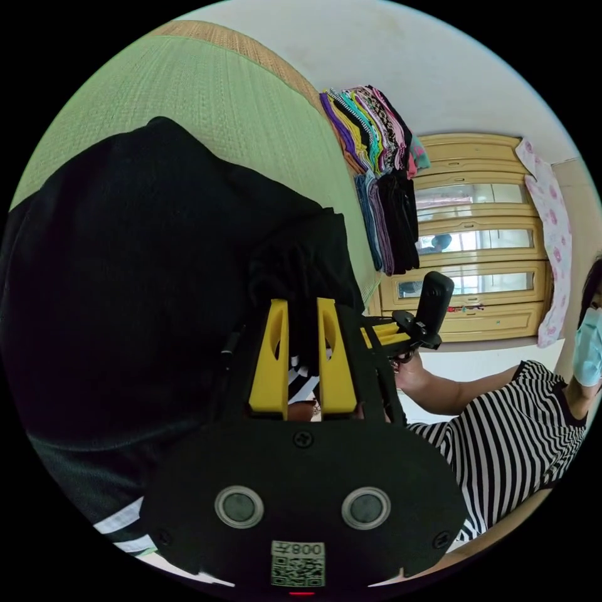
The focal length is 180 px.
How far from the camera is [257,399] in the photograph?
64mm

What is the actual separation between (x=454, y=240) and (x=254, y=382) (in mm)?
1582

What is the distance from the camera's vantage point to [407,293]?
1.397 meters

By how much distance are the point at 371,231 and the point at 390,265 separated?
0.502 ft

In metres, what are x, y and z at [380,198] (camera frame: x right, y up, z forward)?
(0.288, 0.400, 0.542)

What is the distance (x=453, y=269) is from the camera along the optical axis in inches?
42.48

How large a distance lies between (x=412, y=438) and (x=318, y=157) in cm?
46.7

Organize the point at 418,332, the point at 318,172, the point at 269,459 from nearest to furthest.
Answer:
the point at 269,459 → the point at 418,332 → the point at 318,172

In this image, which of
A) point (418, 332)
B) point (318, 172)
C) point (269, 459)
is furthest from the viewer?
point (318, 172)

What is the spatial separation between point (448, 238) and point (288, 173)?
1417 mm

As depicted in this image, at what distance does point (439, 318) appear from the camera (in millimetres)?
196

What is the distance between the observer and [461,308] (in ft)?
3.708

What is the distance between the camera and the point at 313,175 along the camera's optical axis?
0.944 ft

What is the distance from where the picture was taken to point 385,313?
61.28 inches

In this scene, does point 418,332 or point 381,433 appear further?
point 418,332

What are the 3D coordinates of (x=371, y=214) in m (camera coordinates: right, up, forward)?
(0.260, 0.351, 0.586)

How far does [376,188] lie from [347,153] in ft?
0.569

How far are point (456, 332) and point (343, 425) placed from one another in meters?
1.825

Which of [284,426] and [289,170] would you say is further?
[289,170]

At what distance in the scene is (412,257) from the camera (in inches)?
22.60

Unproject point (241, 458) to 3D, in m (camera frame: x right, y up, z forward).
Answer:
(-0.019, -0.046, 0.040)

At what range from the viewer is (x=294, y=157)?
0.235 m

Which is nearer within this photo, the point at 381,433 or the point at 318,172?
the point at 381,433
